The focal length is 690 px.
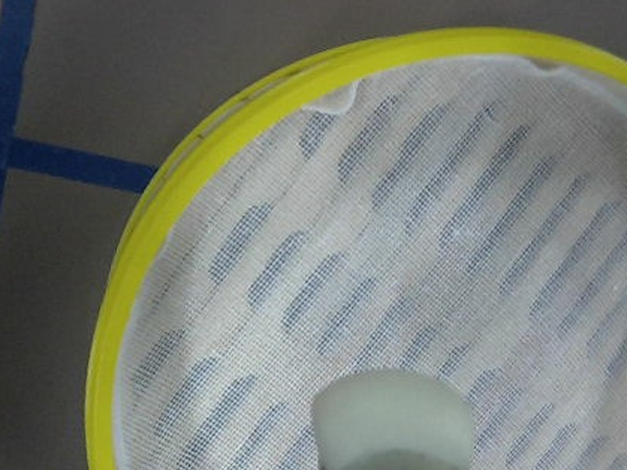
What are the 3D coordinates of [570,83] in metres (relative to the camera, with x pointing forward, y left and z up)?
(0.218, -0.082, 0.048)

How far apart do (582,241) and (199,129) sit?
0.138 meters

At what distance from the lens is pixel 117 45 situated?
8.99 inches

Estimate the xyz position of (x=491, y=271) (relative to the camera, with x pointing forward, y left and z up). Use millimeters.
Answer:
(238, -62, -13)

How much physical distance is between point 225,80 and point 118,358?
0.101m

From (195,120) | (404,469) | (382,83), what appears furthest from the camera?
(195,120)

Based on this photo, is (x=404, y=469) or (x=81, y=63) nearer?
(x=404, y=469)

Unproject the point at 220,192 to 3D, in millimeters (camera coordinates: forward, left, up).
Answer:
(211, 28, 13)

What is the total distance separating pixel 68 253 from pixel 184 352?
55 millimetres

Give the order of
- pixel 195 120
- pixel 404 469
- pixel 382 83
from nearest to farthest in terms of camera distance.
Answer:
1. pixel 404 469
2. pixel 382 83
3. pixel 195 120

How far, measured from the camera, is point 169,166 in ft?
0.759

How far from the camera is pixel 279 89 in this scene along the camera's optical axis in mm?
181

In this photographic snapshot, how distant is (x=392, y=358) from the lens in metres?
0.238

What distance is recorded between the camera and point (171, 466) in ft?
0.737

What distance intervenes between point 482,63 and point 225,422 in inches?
5.61

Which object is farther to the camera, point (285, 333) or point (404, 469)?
point (285, 333)

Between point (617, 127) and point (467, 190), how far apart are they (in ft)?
0.177

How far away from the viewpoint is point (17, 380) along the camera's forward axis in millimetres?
242

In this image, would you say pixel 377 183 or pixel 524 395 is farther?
pixel 524 395

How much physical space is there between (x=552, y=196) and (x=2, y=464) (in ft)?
0.701

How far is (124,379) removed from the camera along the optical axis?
0.212 m

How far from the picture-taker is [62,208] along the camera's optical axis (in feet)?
0.768

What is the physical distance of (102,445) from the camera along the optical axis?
0.620ft
